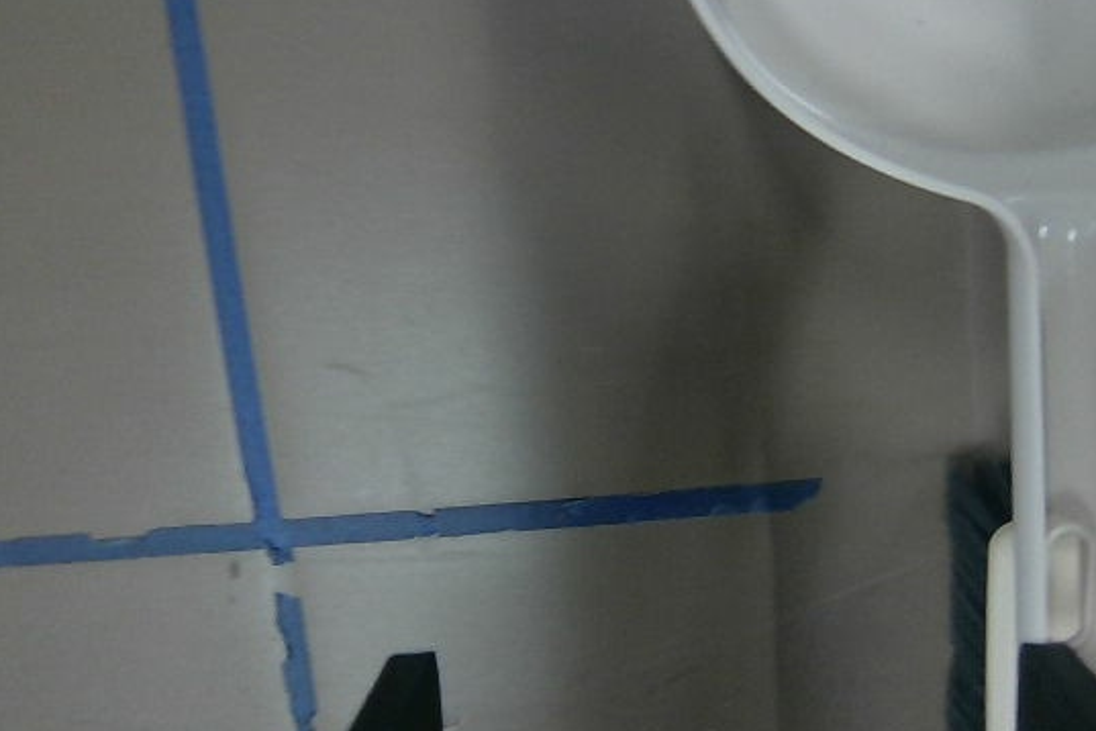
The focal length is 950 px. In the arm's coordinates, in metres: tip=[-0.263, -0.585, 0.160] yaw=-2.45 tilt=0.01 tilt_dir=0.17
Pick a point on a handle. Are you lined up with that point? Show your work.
Handle: at (1076, 248)
Going straight down, the gripper lands at: (694, 450)
Error right in the picture ≈ 0.106 m
Error up in the picture ≈ 0.068 m
Picture right, in the arm's axes = (cos(yaw), sin(yaw)) = (cos(-2.45), sin(-2.45)) = (-0.770, -0.638)
Picture up, in the arm's axes = (-sin(yaw), cos(yaw)) = (0.638, -0.770)
Move = error right × picture right + error up × picture up = 0.106 × (-0.770, -0.638) + 0.068 × (0.638, -0.770) = (-0.038, -0.120) m
Target = tip + move = (-0.263, -0.585) + (-0.038, -0.120) = (-0.301, -0.705) m
Length of the move = √((-0.038)² + (-0.120)²) = 0.126 m
Lined up (within 0.02 m)? 0.126 ≥ 0.02, so no
